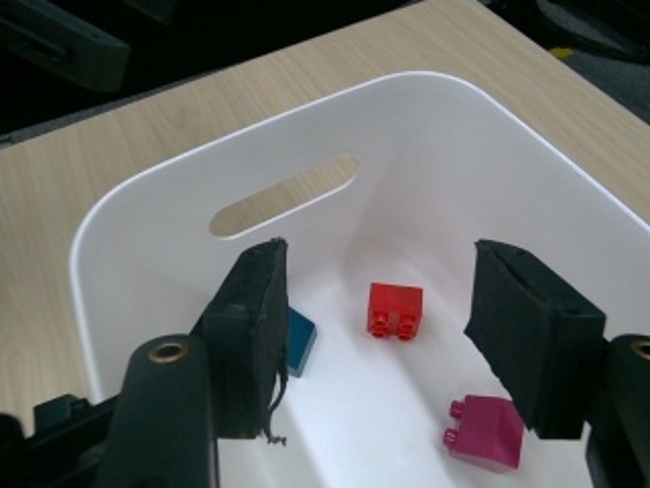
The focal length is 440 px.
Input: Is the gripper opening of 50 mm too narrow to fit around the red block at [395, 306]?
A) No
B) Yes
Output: A
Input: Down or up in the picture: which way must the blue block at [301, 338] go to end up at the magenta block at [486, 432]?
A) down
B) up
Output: A
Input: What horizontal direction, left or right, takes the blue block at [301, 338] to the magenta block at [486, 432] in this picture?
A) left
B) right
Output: B
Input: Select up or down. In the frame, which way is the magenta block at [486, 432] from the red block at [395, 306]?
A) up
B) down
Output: B
